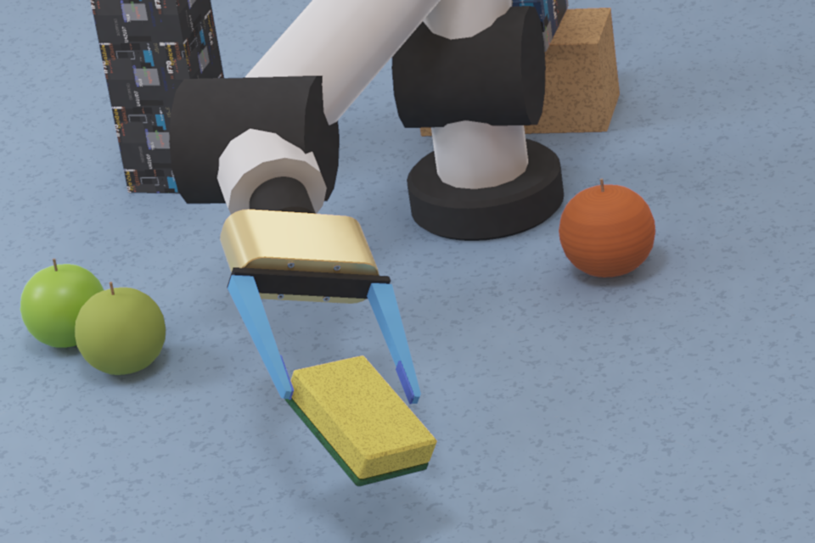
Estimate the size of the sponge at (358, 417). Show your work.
Actual size ~ 9.5 cm
Endpoints: (315, 366), (405, 474)
Size in pixels = sqrt((405 - 315)**2 + (474 - 366)**2) = 141 px
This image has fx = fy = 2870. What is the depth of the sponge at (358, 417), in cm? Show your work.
Depth = focal length * actual size / size in pixels = 2870 * 9.5 / 141 = 193.4 cm
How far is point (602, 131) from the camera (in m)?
2.400
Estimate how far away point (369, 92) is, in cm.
253.2
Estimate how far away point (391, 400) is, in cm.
189.3
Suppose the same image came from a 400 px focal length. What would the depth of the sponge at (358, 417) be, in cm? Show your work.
Depth = focal length * actual size / size in pixels = 400 * 9.5 / 141 = 27.0 cm
